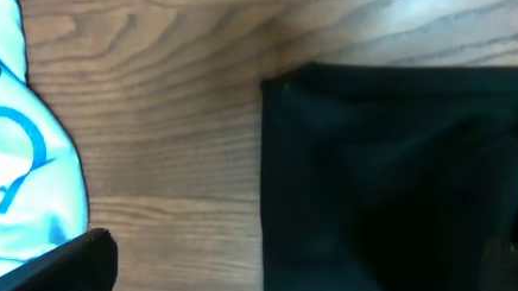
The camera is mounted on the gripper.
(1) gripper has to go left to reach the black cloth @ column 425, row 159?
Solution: no
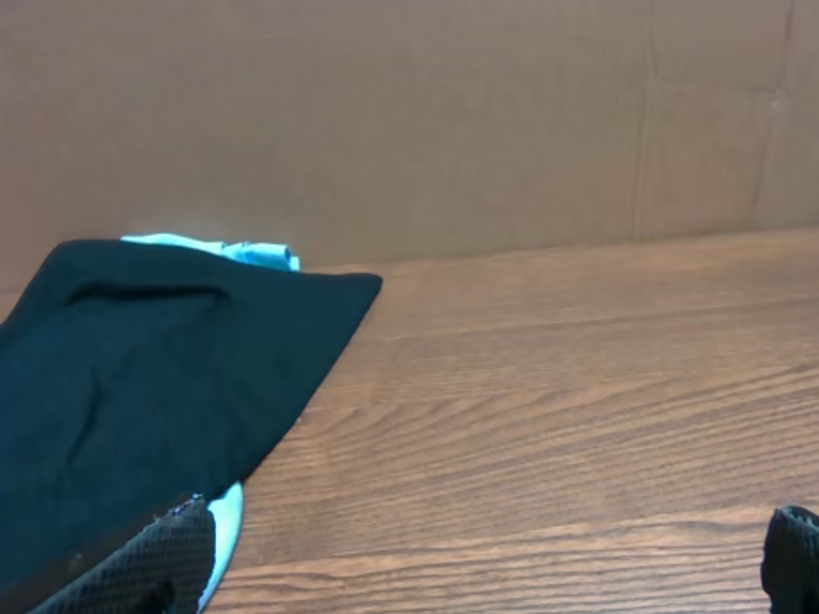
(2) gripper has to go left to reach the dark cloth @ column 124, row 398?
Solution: yes
